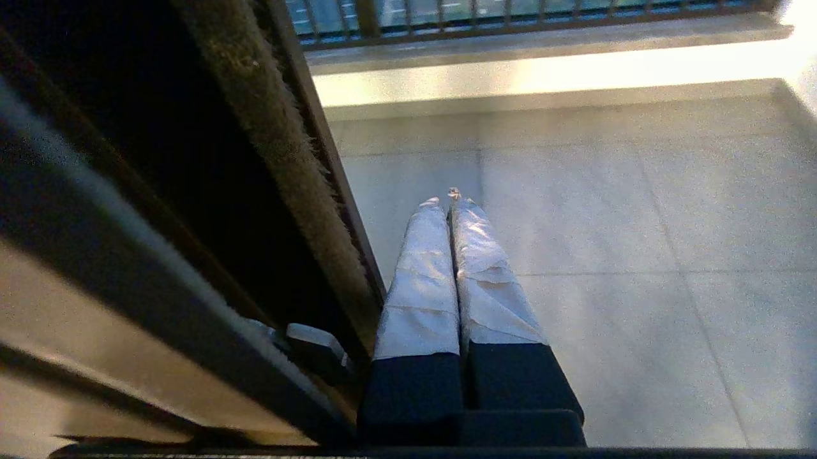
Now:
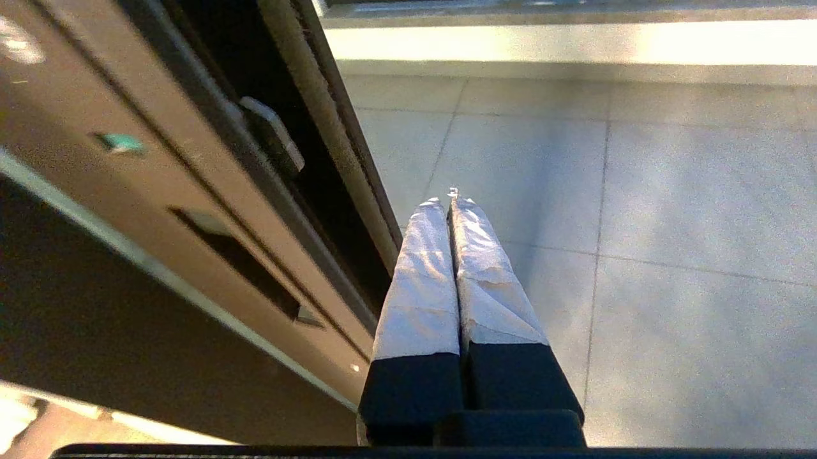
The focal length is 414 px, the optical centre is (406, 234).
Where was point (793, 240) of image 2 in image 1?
[639, 236]
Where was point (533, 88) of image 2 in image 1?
[408, 125]
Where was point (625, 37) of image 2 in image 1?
[483, 73]
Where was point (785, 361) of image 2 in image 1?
[649, 343]
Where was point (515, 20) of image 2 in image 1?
[380, 64]
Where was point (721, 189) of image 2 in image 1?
[579, 199]
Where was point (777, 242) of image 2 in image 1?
[628, 240]
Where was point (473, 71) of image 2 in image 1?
[349, 113]
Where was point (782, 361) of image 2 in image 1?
[647, 344]
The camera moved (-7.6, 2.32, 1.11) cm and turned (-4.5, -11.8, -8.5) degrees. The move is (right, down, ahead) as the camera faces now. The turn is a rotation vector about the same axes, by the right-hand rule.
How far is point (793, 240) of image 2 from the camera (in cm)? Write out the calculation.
Match in image 1: (639, 236)
Lens distortion: too large to triangulate
Estimated depth ~ 113.2 cm
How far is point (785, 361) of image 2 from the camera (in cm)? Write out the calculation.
Match in image 1: (649, 343)
Lens distortion: too large to triangulate
Estimated depth ~ 99.0 cm
